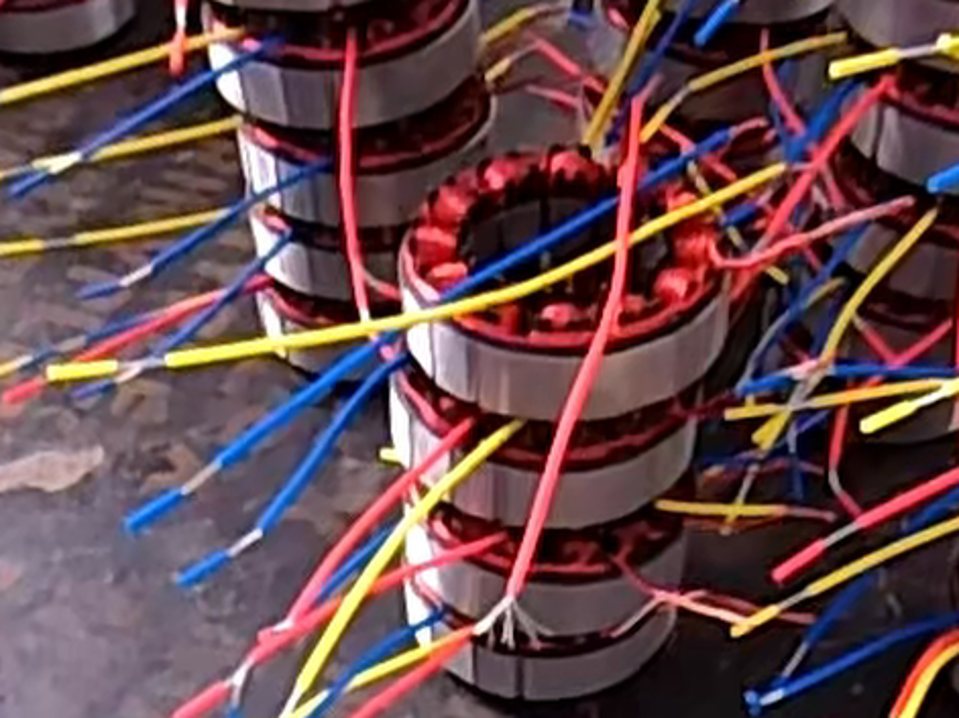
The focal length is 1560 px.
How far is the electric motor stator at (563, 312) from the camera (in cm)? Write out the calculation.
Endpoints: (399, 285), (728, 285)
True size ≈ 8.8 cm
Size in the image = 728 - 399 = 329 px
Distance from the camera = focal length * true size / size in the image = 1560 * 8.8 / 329 = 41.7 cm
